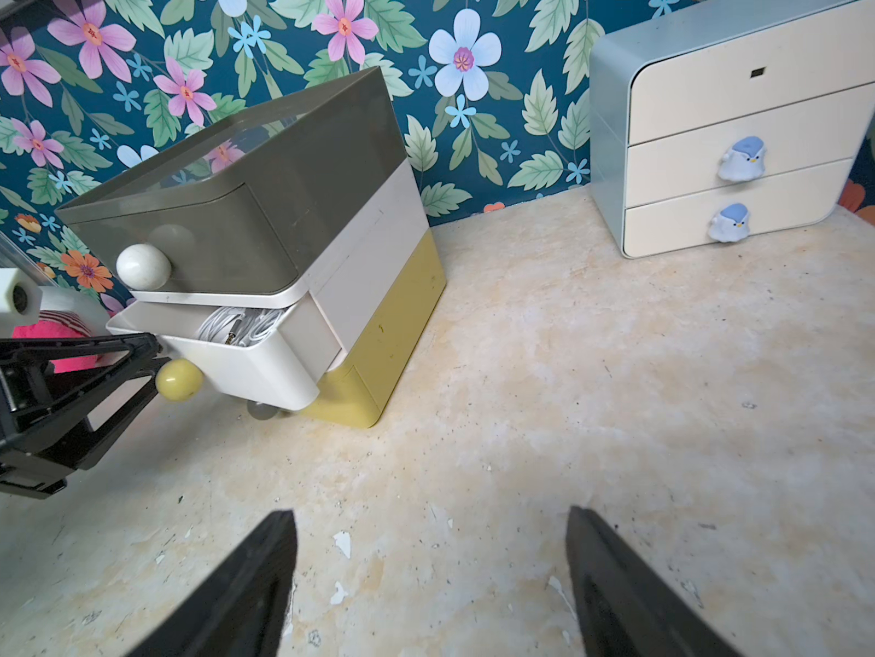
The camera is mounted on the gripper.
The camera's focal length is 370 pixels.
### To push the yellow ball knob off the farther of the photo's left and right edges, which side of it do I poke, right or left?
left

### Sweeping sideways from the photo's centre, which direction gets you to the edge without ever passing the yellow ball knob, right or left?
right

